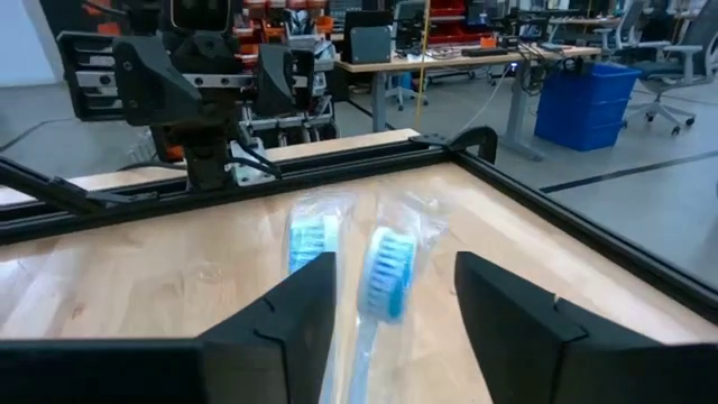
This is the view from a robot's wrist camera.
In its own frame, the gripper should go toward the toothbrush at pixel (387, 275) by 0.2 centimeters to the left and 1.0 centimeters down.
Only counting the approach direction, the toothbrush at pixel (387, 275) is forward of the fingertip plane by 0.9 centimeters.
